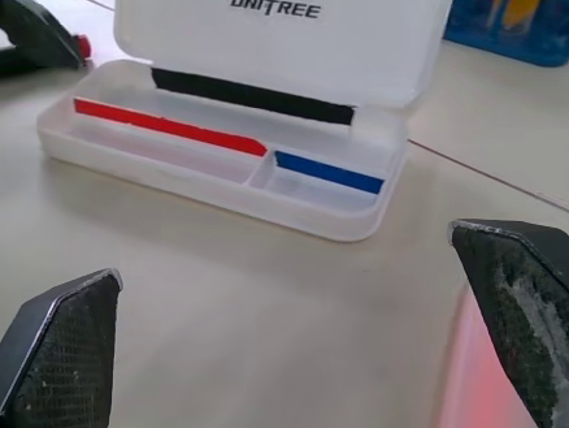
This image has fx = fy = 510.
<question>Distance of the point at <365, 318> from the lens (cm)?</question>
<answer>Around 21.4 cm</answer>
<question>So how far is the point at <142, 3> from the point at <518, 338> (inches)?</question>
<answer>Around 11.3 in</answer>
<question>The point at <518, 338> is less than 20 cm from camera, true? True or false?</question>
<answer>True</answer>
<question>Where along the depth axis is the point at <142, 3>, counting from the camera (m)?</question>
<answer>Around 0.301 m</answer>
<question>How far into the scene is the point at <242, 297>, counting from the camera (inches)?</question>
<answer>Around 8.4 in</answer>
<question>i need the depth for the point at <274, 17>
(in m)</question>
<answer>Around 0.279 m</answer>
